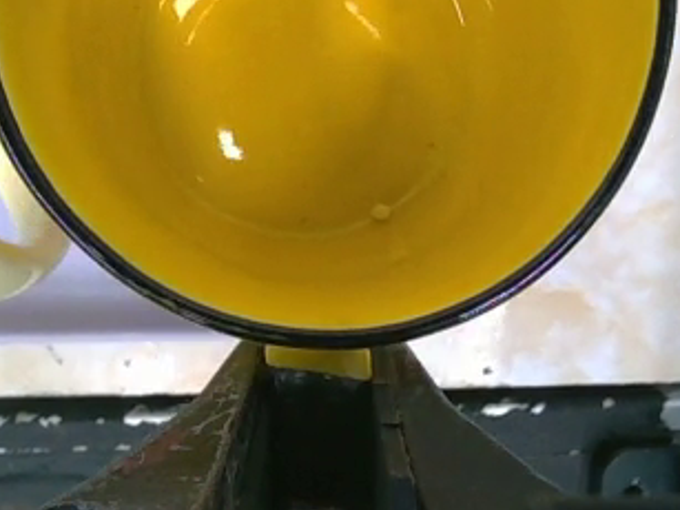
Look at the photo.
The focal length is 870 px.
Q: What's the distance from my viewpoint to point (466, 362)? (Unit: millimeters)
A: 241 millimeters
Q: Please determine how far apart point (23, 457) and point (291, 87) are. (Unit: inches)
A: 5.1 inches
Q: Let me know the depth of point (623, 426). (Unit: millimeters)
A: 249 millimeters
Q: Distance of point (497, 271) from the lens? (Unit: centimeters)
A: 11.9 centimeters
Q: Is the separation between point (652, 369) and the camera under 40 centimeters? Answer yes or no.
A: yes
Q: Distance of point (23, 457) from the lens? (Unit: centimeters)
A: 23.2 centimeters
